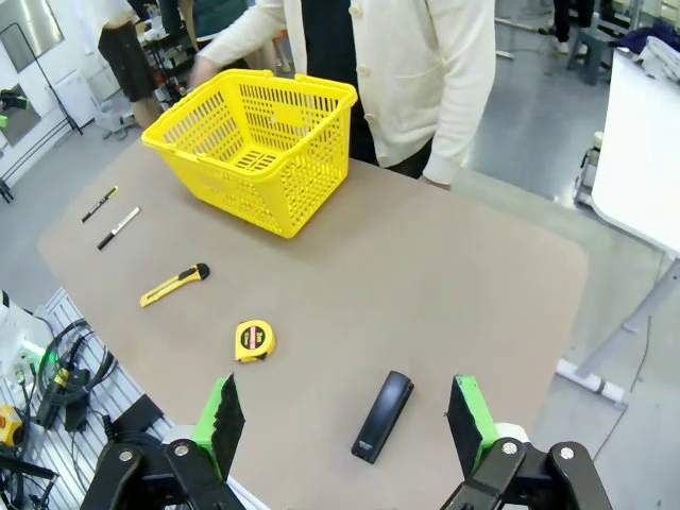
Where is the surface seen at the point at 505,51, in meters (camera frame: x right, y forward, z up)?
(1.470, 2.854, 1.901)

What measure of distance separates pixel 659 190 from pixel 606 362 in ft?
3.034

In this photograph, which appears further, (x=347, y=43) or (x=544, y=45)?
(x=544, y=45)

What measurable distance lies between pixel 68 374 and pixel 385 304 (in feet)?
2.462

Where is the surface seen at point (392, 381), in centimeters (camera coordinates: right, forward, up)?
(6.2, 44.7, -14.3)

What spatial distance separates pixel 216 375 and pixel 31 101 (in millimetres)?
4189

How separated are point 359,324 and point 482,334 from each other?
0.180 m

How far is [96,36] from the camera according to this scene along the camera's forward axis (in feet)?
8.443

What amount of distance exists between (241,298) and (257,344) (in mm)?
106

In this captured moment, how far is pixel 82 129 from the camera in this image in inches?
129.01

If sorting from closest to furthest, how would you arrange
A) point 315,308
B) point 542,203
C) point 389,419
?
point 389,419 < point 315,308 < point 542,203

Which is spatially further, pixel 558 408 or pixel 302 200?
pixel 558 408

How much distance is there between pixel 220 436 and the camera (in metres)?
0.108

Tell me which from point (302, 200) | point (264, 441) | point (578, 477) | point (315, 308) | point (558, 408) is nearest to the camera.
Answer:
point (578, 477)

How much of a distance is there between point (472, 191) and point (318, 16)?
1.467m

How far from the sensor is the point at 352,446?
45.8 cm

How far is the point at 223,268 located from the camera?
662mm

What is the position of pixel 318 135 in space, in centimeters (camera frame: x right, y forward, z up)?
(-3.3, 54.5, 18.9)

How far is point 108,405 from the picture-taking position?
2.250 feet

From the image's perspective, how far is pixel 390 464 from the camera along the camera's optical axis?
0.436 meters

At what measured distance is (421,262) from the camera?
1.981ft

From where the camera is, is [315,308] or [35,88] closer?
[315,308]

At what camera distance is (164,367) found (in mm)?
564
